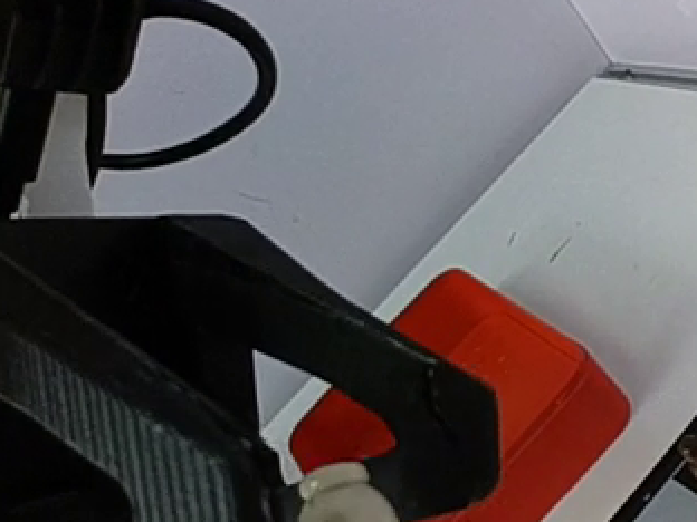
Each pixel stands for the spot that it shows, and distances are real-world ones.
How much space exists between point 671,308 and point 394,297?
1.000ft

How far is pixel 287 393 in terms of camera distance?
0.719 metres

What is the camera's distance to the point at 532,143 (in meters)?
0.719

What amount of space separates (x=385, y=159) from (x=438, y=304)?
0.189 meters

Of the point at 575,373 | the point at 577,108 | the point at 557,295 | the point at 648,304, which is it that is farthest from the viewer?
the point at 577,108

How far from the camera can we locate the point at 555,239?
595 mm

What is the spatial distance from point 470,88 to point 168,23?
0.288 metres

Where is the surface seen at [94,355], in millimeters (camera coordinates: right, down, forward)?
(-27, 10, 78)

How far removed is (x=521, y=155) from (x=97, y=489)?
64.6 cm

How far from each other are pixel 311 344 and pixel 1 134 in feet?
0.275

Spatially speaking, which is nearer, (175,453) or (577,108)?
(175,453)

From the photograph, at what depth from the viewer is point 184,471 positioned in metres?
0.068

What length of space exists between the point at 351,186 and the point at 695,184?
310 millimetres

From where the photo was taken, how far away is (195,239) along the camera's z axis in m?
0.135

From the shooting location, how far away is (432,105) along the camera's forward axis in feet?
2.317

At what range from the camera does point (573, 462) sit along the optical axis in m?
0.414

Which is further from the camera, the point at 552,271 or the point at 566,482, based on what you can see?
the point at 552,271

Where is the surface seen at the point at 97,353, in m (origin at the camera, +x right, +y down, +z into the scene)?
(-0.027, 0.010, 0.079)

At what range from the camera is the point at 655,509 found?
353 mm

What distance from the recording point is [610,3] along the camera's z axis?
0.670 m

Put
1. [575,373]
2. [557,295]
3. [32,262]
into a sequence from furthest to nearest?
1. [557,295]
2. [575,373]
3. [32,262]

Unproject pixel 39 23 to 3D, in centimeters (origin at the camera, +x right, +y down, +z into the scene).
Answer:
(-5.7, -4.3, 12.8)

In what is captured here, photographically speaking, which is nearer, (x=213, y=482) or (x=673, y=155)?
(x=213, y=482)
